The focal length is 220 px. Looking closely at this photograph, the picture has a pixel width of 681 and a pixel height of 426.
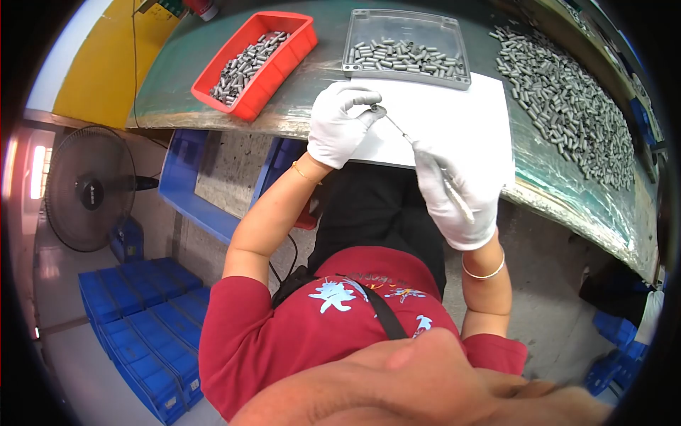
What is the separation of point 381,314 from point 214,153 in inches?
38.00

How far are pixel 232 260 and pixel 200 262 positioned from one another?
5.513ft

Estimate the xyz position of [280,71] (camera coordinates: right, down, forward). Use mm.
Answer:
(-114, -272, 330)

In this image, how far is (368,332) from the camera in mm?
211

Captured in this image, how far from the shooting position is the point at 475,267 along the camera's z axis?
0.215m

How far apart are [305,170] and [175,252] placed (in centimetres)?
213.0

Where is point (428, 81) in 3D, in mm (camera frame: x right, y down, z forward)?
(147, -229, 298)

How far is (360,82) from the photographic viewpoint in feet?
1.083

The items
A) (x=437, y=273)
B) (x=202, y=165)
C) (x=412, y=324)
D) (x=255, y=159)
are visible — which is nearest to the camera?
(x=412, y=324)

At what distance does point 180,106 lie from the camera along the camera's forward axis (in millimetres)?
441

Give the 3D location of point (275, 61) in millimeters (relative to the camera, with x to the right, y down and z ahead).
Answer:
(-116, -271, 299)

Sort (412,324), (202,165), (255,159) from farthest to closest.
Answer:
(202,165) > (255,159) > (412,324)

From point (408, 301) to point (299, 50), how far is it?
465mm

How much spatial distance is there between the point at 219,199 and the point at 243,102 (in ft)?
2.054

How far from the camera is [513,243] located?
3.441 ft

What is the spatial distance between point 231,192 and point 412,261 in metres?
0.723

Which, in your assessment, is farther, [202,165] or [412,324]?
[202,165]

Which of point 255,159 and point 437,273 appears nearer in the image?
point 437,273

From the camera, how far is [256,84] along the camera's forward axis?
0.305m

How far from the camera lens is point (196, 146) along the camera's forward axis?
771 millimetres

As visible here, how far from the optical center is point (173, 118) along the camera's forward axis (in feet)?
1.468

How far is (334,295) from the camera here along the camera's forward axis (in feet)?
0.777

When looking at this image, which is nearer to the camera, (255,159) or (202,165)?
(255,159)
